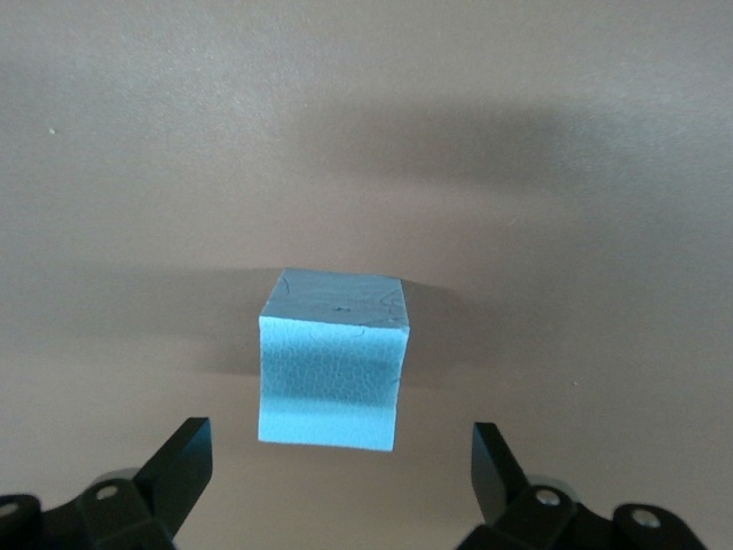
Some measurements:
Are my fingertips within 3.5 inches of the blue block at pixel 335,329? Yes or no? yes
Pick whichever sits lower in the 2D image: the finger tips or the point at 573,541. the point at 573,541
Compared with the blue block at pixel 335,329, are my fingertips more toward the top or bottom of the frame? bottom
